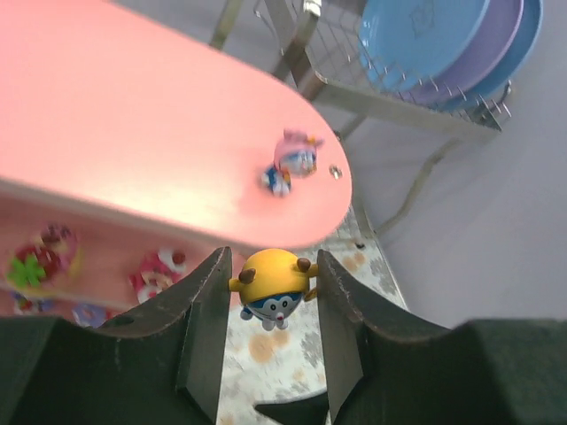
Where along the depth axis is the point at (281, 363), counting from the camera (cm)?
57.0 cm or so.
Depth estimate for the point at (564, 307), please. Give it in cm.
Maybe 56.0 cm.
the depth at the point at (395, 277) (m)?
0.835 m from the camera.
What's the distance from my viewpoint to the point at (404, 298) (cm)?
Roughly 81.7 cm.
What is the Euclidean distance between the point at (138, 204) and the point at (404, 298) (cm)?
75.6 cm
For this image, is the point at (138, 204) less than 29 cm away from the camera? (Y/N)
Y
